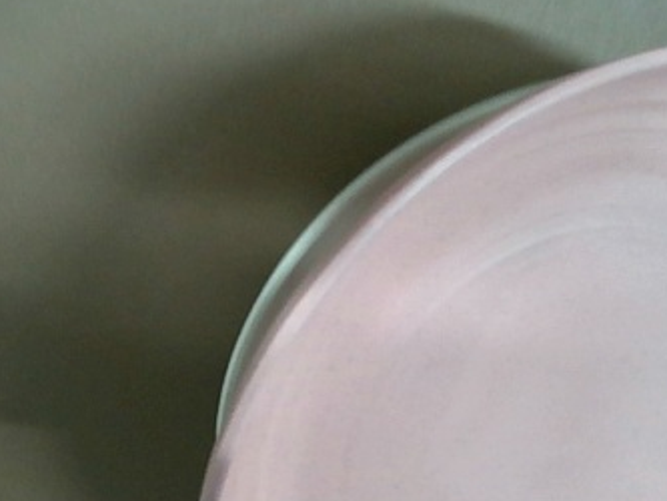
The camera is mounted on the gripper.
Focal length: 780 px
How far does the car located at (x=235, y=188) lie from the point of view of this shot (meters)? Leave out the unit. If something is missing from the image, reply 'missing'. missing
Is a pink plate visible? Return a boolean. True
